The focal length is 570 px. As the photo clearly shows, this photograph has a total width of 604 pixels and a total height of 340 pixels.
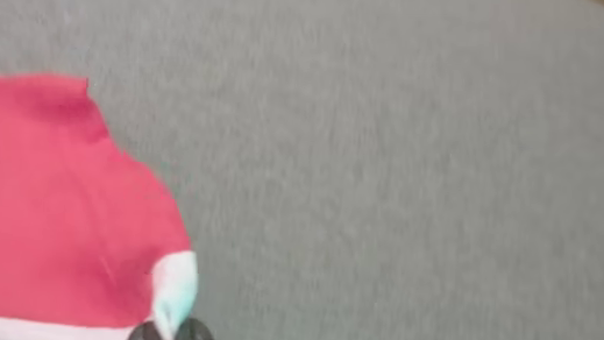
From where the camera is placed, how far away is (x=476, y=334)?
0.218 metres

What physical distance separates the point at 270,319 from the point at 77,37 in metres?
0.159

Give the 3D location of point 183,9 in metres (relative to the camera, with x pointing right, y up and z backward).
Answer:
(-0.059, 0.079, -0.301)

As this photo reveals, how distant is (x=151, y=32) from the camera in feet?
0.935

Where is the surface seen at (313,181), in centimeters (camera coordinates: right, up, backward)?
(0.4, -0.5, -25.1)

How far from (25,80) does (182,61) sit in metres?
0.077

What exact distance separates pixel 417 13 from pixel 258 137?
125 mm

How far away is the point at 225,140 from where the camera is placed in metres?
0.255

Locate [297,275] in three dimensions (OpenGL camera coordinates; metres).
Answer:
(-0.001, -0.039, -0.219)

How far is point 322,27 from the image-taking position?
0.317 m

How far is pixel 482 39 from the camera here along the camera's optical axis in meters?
0.339

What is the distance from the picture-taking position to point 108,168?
0.707 feet

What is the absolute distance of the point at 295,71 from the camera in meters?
0.291

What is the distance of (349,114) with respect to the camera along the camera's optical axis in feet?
0.919

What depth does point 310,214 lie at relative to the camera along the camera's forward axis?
0.239 m
